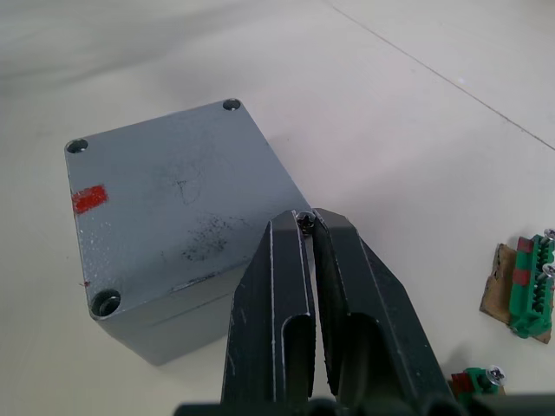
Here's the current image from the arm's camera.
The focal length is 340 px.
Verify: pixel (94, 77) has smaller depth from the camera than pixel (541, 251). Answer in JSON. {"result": false}
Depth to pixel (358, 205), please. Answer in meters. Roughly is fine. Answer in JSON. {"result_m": 0.18}
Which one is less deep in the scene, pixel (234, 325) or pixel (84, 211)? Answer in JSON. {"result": "pixel (234, 325)"}
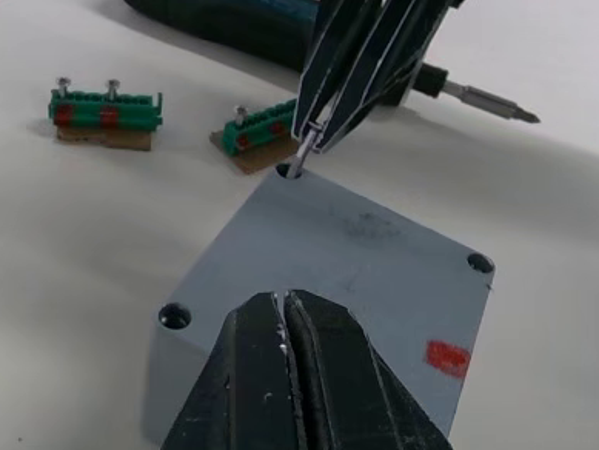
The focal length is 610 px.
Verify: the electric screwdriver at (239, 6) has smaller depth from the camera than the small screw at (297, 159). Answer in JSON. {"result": false}
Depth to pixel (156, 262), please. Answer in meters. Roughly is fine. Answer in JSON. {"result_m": 0.22}
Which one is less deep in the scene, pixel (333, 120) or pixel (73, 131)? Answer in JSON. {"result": "pixel (333, 120)"}
